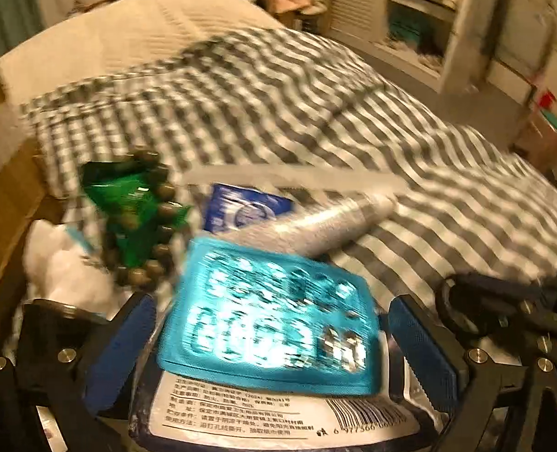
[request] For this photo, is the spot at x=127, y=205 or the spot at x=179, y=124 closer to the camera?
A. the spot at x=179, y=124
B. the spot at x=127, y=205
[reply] B
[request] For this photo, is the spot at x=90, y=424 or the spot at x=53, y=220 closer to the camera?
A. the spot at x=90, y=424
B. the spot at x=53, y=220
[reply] A
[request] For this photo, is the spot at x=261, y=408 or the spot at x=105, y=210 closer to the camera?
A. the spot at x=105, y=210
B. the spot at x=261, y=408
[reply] B
